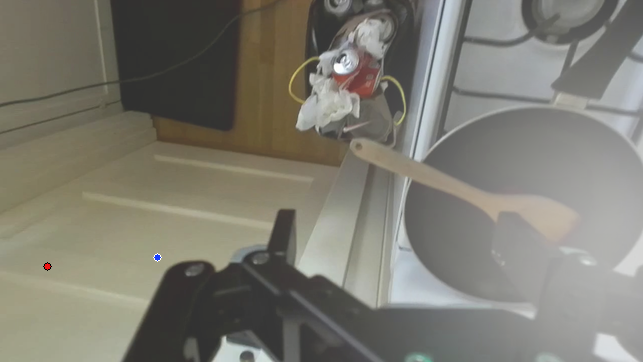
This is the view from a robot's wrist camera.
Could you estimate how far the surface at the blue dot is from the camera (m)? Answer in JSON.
{"value_m": 0.93}
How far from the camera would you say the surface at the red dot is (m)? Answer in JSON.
{"value_m": 0.86}
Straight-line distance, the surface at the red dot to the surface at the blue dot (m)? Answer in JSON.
{"value_m": 0.24}
